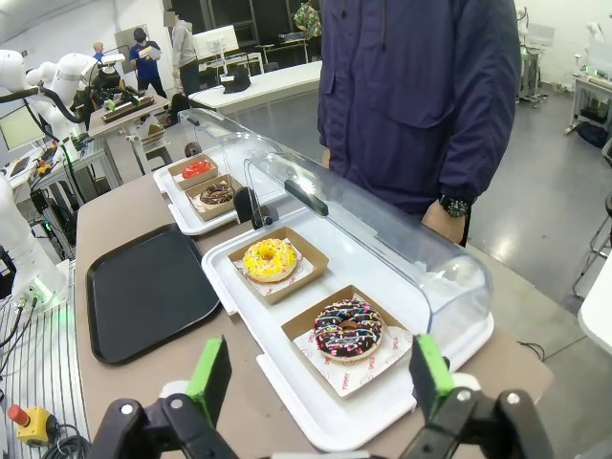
estimated width of the yellow donut - 9.4 cm
Euclidean distance the black tray at <149, 289> to the yellow donut at <271, 260> - 25.8 cm
